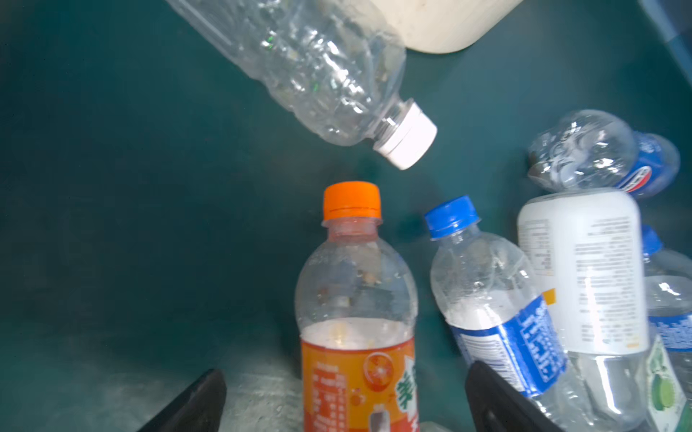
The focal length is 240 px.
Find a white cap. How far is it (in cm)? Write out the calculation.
Location: (409, 141)
Edge pixels: (397, 128), (424, 153)
Apparent size = sqrt((424 - 397)^2 + (153 - 128)^2) = 37 px
Real size ≈ 2.1 cm
Depth = focal length * real size / apparent size = 240 * 2.1 / 37 = 13.6 cm
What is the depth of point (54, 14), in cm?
11.5
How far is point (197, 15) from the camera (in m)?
0.113
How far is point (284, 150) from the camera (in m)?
0.147
